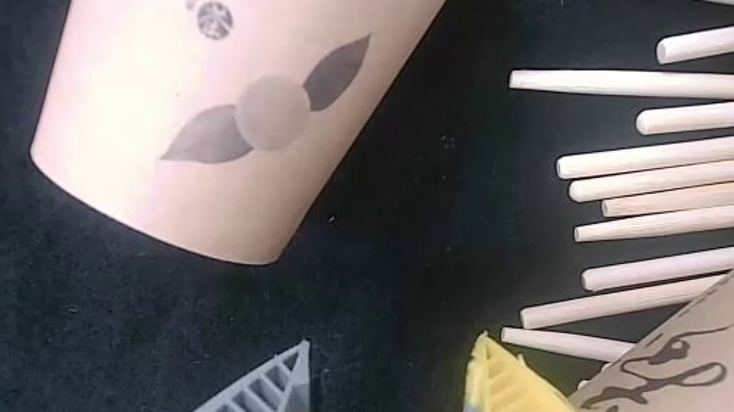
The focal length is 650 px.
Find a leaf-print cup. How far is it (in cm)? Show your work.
Location: (247, 88)
Endpoints: (69, 17), (376, 101)
Span in the image = sqrt((376 - 69)**2 + (101 - 17)**2) = 318 px
Real span ~ 5.6 cm
Depth = focal length * real span / span in the image = 650 * 5.6 / 318 = 11.4 cm
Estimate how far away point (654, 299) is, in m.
0.164
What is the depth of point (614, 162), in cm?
16.2
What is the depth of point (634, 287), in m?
0.166
